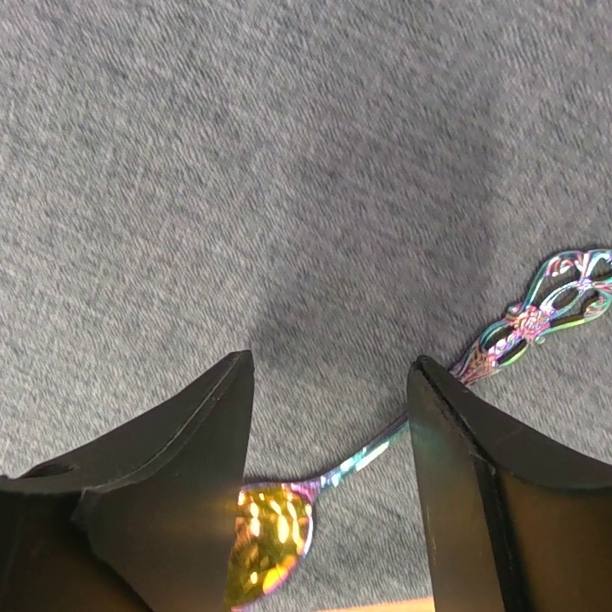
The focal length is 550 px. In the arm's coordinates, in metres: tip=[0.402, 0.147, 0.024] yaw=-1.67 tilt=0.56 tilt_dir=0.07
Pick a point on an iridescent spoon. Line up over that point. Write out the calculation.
Iridescent spoon: pixel (274, 519)
Spot straight below the gripper: (330, 360)
Offset right in the picture ~ -0.018 m
Offset up in the picture ~ -0.054 m
Picture right, in the arm's axes = (cos(yaw), sin(yaw)) = (cos(-1.67), sin(-1.67)) = (-0.099, -0.995)
Picture up, in the arm's axes = (-sin(yaw), cos(yaw)) = (0.995, -0.099)
Move = offset right * picture right + offset up * picture up = -0.018 * (-0.099, -0.995) + (-0.054) * (0.995, -0.099) = (-0.052, 0.023) m
New position = tip + move = (0.402, 0.147) + (-0.052, 0.023) = (0.350, 0.170) m
Length of the move = sqrt((-0.052)**2 + 0.023**2) = 0.057 m
Lined up before moving (within 0.02 m)? 0.057 >= 0.02, so no
